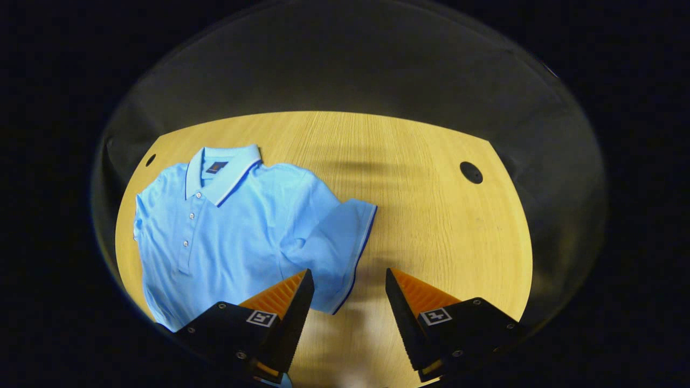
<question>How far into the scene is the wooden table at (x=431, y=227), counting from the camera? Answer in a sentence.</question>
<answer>The image puts the wooden table at (x=431, y=227) at a depth of 18.4 cm.</answer>
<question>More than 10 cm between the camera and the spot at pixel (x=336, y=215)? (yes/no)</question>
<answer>Yes.</answer>
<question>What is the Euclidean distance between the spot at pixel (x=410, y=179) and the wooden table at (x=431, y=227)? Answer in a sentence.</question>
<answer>The actual distance between the spot at pixel (x=410, y=179) and the wooden table at (x=431, y=227) is close to 7.9 cm.</answer>
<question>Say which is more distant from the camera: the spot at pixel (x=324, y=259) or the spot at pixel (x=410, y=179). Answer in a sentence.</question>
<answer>Of the spot at pixel (x=324, y=259) and the spot at pixel (x=410, y=179), the one farther from the camera is the spot at pixel (x=410, y=179).</answer>
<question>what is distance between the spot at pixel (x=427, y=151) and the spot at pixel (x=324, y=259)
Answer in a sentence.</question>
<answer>The distance separating the spot at pixel (x=427, y=151) and the spot at pixel (x=324, y=259) is roughly 24.3 cm.</answer>
